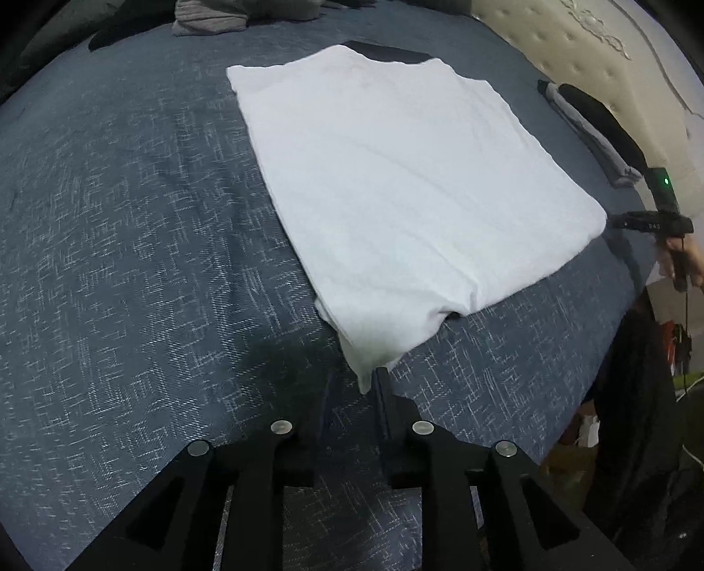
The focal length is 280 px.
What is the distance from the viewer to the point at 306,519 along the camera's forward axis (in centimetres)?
12.1

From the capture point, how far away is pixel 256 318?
16.0cm

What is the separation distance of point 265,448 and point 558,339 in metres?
0.28

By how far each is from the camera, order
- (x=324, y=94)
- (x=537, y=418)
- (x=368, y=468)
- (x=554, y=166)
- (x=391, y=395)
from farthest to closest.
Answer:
(x=554, y=166) > (x=324, y=94) > (x=537, y=418) > (x=368, y=468) > (x=391, y=395)

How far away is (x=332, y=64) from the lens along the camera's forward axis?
0.28 metres

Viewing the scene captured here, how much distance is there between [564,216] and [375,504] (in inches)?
16.19

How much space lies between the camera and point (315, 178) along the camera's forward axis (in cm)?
20.6

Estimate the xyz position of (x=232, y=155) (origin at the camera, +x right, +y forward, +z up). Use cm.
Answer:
(-9.7, 19.5, 10.8)

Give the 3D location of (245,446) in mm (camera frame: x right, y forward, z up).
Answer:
(-36, 77, -53)

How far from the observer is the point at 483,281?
0.21 m

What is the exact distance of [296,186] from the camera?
7.82 inches

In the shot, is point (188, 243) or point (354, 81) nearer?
point (188, 243)

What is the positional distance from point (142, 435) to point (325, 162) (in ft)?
0.79

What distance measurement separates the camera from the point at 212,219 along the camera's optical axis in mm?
173

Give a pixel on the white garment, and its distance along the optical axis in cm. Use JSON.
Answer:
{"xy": [407, 197], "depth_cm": 22.3}

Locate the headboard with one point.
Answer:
[574, 40]

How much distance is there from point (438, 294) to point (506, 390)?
0.328 ft

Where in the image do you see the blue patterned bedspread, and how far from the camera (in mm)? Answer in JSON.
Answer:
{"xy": [125, 242], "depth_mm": 148}

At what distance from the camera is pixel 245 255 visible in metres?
0.17

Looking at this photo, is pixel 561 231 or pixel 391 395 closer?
pixel 391 395
